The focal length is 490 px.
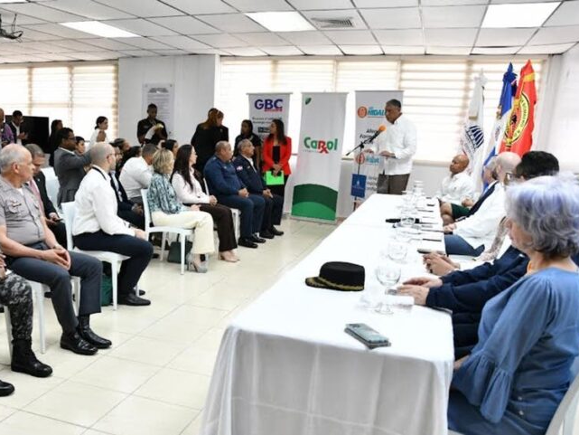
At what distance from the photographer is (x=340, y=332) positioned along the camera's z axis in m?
1.60

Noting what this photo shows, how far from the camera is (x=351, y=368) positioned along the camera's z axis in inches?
60.3

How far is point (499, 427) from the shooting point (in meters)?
1.53

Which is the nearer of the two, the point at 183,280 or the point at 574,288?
the point at 574,288

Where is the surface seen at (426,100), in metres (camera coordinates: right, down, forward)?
(2.10, -1.78, 7.54)

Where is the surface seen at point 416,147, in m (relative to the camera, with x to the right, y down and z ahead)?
(1.81, -0.99, 7.01)

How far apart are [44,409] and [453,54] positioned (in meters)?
6.85

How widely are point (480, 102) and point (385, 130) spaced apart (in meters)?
1.34

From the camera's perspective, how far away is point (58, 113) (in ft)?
33.1

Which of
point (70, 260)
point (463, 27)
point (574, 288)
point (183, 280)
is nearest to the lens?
point (574, 288)

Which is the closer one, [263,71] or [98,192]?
[98,192]

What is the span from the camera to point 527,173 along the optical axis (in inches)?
102

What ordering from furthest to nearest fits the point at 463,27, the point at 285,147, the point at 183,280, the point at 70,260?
the point at 285,147 → the point at 463,27 → the point at 183,280 → the point at 70,260

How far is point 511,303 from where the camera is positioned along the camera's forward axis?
1.45m

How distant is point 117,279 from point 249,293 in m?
1.10

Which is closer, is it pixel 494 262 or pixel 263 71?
pixel 494 262

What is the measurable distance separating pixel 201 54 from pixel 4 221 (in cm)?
617

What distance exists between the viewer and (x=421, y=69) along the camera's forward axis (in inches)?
295

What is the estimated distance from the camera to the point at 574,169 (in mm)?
5370

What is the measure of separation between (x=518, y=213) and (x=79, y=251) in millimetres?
3011

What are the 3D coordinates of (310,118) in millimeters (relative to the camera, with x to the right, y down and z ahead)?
(317, -1523, 7518)

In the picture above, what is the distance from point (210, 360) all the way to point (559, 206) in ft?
7.10

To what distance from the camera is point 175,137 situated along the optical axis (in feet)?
28.8
